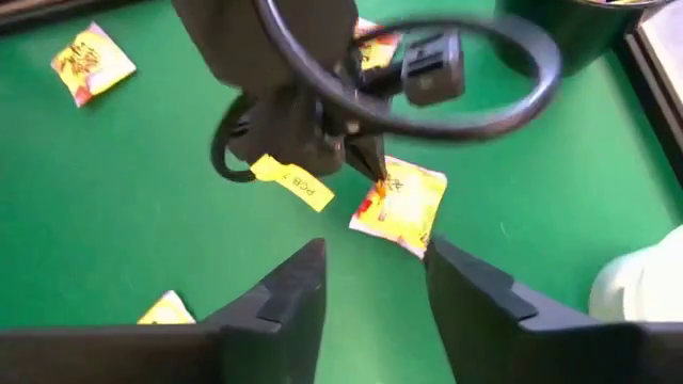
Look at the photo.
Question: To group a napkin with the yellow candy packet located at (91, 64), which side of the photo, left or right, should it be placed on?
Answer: left

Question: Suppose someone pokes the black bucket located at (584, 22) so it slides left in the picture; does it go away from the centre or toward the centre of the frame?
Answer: toward the centre

